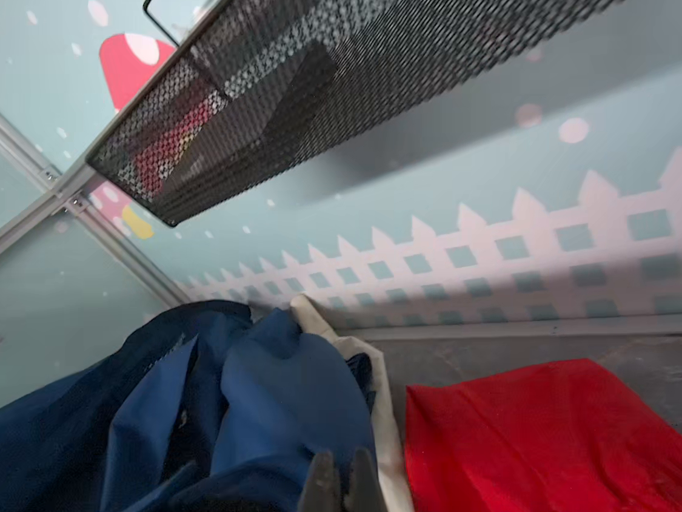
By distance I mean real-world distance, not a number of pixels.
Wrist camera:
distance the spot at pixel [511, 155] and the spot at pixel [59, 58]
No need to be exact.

60cm

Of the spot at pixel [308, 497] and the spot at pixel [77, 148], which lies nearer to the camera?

the spot at pixel [308, 497]

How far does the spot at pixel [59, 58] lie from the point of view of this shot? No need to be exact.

56cm

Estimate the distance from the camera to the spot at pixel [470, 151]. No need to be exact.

40cm

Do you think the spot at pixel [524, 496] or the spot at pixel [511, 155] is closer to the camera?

the spot at pixel [524, 496]

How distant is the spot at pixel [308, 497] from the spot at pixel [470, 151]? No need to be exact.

37cm

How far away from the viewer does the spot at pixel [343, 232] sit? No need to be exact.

56cm

